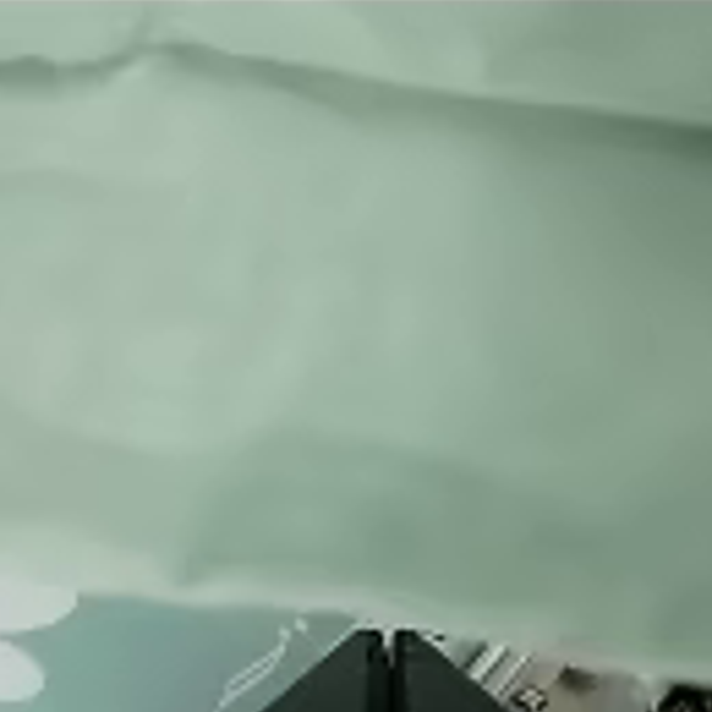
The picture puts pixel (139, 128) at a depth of 28.7 centimetres.
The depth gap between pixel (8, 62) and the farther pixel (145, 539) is 4.2 centimetres.
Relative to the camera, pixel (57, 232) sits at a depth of 28.5 centimetres.
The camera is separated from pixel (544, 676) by 41.5 centimetres.
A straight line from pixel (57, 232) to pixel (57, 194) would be 0.8 centimetres long.
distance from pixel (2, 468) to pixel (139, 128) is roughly 7.9 centimetres
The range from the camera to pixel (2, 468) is 28.8 centimetres.
